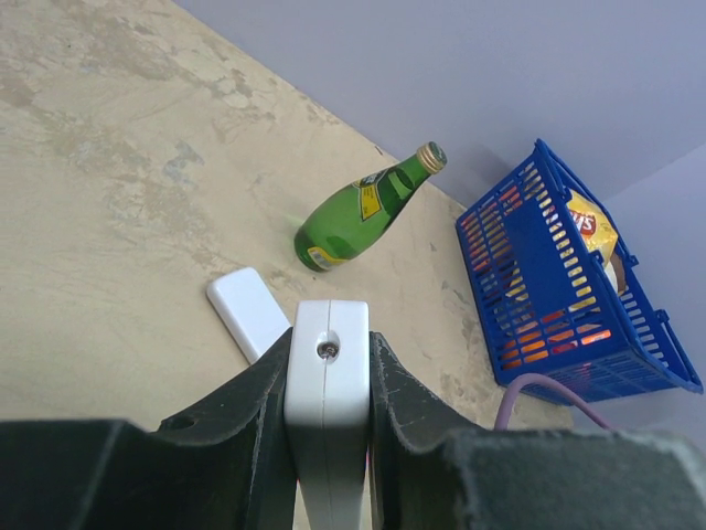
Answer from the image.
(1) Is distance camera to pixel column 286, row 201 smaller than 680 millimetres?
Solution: Yes
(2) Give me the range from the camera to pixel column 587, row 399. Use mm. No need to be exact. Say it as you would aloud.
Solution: Seven hundred twenty-four millimetres
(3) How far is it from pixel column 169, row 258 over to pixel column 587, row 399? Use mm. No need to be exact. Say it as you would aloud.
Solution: Six hundred ninety-five millimetres
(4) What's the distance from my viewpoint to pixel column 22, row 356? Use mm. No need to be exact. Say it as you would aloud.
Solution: Two hundred sixty-one millimetres
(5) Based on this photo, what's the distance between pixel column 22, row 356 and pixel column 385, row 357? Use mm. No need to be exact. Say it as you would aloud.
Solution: Two hundred sixty-two millimetres
